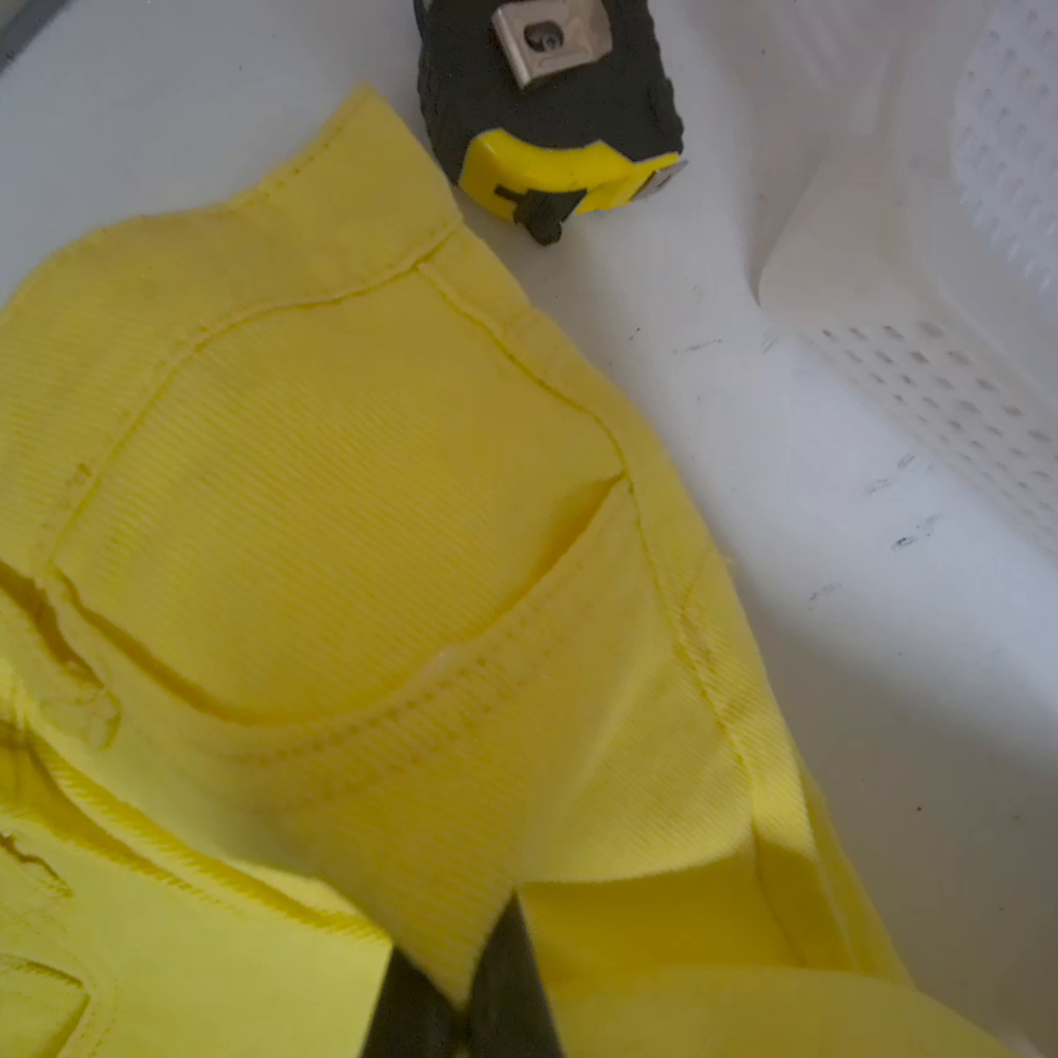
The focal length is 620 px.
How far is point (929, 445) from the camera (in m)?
0.216
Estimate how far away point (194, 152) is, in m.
0.184
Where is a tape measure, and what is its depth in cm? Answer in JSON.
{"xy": [547, 94], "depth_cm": 17.0}
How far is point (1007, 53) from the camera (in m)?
0.229
